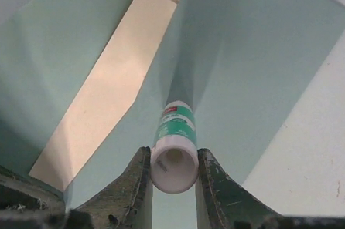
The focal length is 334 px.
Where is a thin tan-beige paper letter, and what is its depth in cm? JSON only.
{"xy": [101, 94], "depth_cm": 19.3}
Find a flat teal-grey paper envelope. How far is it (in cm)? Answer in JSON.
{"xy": [256, 32], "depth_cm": 18.7}
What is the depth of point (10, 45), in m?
0.192
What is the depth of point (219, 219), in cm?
7.7
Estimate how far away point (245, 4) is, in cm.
18.5
